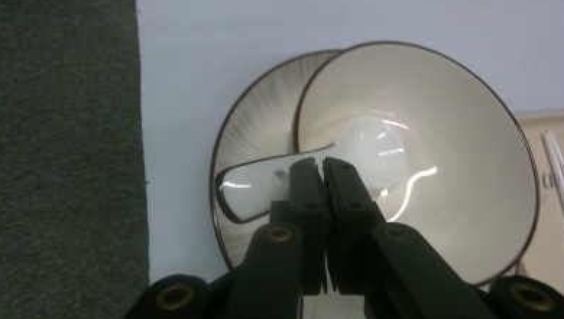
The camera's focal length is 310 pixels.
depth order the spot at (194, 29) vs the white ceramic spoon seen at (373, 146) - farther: the spot at (194, 29)
